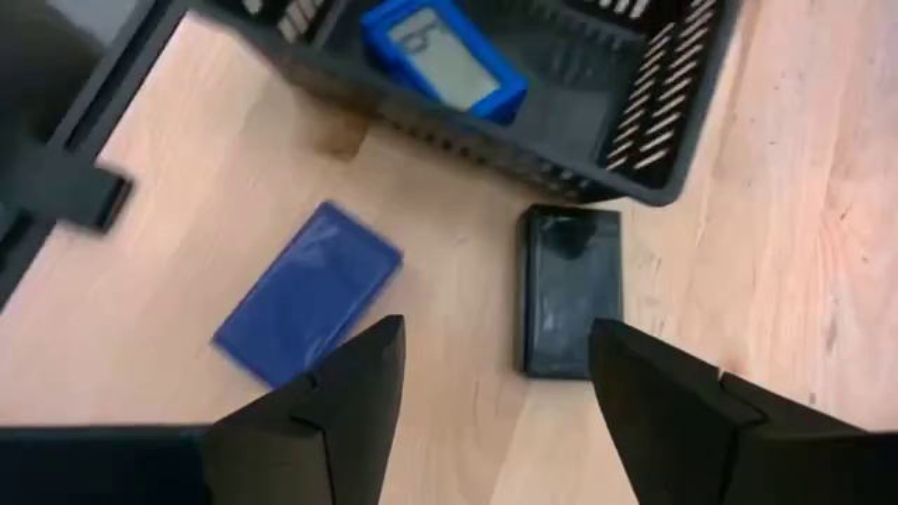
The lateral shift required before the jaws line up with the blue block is 0.058 m to the left.
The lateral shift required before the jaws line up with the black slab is 0.032 m to the right.
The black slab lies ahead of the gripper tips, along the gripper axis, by 0.050 m.
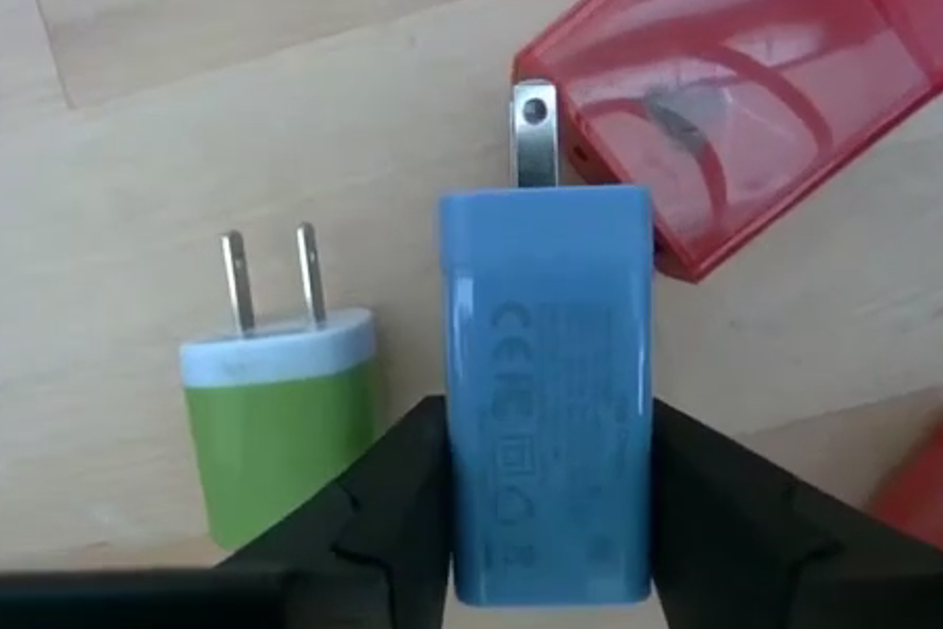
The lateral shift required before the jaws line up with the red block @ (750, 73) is 0.029 m to the right.
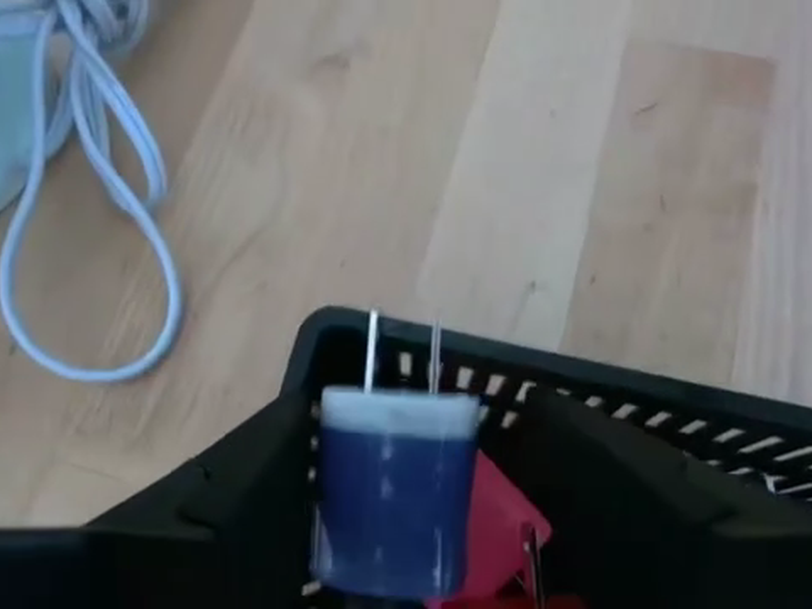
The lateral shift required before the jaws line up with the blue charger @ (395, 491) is 0.005 m to the left.
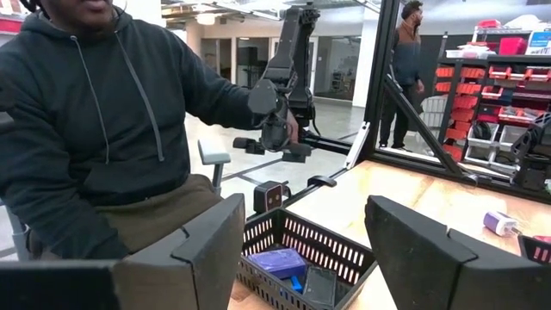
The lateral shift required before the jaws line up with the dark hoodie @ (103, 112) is 0.284 m to the left.
